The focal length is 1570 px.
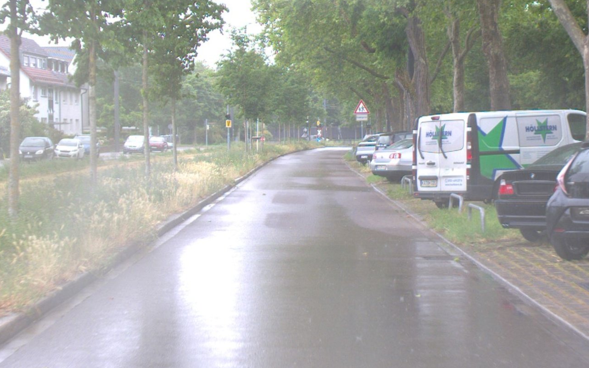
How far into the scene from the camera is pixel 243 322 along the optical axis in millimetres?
12603

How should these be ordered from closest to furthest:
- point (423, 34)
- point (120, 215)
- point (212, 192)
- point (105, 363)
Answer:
point (105, 363) < point (120, 215) < point (212, 192) < point (423, 34)

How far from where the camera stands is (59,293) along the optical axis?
1318cm

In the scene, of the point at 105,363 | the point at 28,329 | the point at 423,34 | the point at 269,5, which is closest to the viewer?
the point at 105,363

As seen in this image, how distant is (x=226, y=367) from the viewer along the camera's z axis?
10.1 meters

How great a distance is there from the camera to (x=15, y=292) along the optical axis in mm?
12836

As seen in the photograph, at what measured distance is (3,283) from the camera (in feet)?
42.9

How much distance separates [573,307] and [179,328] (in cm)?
366

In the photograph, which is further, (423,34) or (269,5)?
(269,5)

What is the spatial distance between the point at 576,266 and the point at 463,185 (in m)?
12.5

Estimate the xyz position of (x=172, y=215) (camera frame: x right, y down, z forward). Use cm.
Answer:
(-193, 49, 2474)

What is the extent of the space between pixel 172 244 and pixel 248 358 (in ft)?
35.3

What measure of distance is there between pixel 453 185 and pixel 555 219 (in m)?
12.6

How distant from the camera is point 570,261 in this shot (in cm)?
1831

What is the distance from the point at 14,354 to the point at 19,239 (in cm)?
445

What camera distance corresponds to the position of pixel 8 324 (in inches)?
460

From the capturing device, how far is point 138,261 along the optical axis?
18443mm

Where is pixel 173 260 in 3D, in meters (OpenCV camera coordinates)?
(-1.45, 0.91, 18.79)

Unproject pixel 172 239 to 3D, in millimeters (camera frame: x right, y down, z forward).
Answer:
(-1640, 736, 21051)

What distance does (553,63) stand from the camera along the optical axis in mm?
53127

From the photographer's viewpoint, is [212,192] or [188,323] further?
[212,192]

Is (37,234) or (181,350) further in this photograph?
(37,234)

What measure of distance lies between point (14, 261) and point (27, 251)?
0.81 metres
